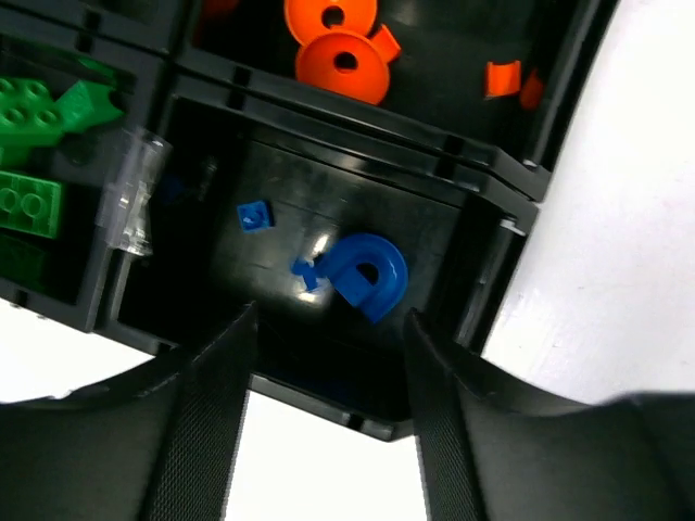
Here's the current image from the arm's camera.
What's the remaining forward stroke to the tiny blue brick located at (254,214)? Something like 96mm.
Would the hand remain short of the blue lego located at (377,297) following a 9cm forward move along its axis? No.
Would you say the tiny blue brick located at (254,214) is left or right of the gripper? The tiny blue brick located at (254,214)? left.
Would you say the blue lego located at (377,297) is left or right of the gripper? right
